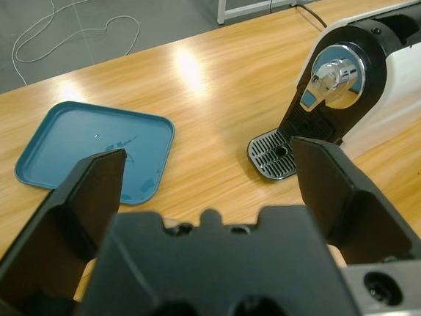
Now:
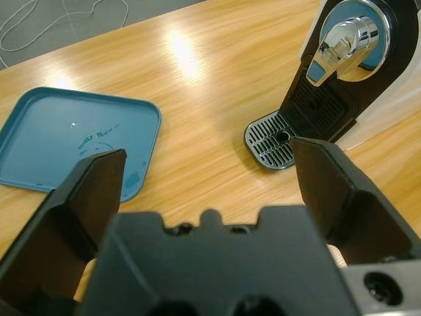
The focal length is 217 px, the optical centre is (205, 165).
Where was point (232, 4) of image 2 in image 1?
[239, 33]
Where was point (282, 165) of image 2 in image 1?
[280, 176]
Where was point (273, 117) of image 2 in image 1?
[273, 134]
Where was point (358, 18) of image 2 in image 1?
[340, 60]
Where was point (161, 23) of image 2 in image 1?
[175, 48]
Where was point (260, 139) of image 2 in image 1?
[261, 153]
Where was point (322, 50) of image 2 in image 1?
[313, 81]
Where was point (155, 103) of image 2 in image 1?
[169, 118]
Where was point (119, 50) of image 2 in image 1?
[138, 71]
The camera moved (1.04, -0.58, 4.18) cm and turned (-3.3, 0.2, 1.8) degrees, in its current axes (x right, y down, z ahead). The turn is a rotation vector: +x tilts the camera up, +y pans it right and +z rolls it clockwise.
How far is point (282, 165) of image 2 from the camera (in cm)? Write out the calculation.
Match in image 1: (280, 176)
Lens distortion: small
Without the rotation = (280, 176) rotated by (3.3, -0.2, -1.8) degrees = (279, 161)
Disparity in y = 161 - 165 = -4 px, too small to triangulate
Estimated depth ≈ 29.4 cm
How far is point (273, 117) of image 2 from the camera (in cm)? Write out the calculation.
Match in image 1: (273, 134)
Lens distortion: small
Without the rotation = (273, 134) rotated by (3.3, -0.2, -1.8) degrees = (272, 119)
Disparity in y = 119 - 117 = 2 px, too small to triangulate
Estimated depth ≈ 32.4 cm
